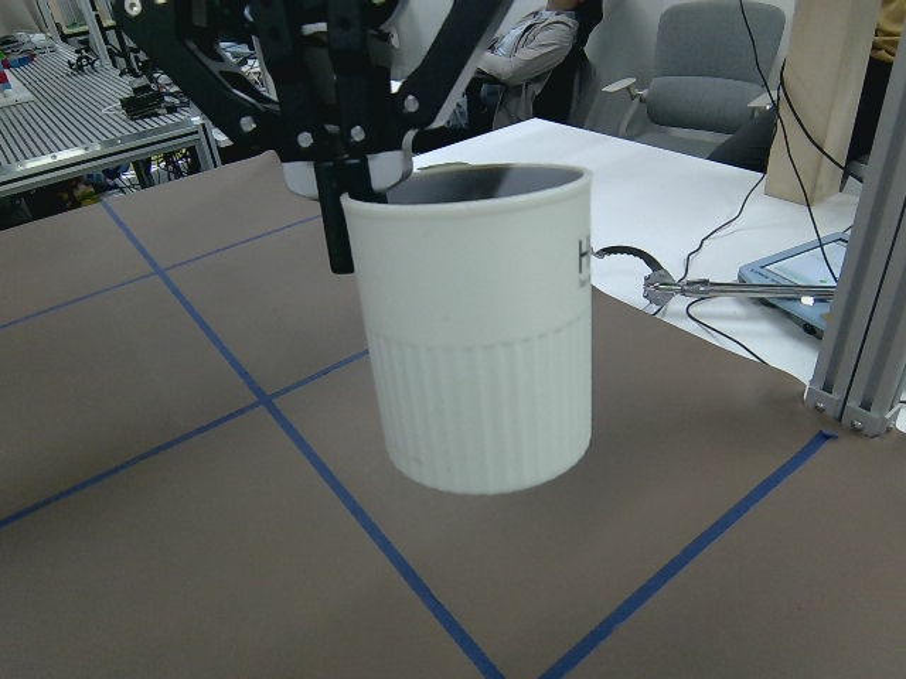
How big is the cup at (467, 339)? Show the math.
Real size ≈ 12.6 cm
Edges: (466, 166), (468, 492)
Size in pixels = √((468 - 466)² + (492 - 166)²) = 326 px
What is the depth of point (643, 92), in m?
2.485
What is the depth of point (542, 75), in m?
2.571
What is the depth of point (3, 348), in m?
0.825
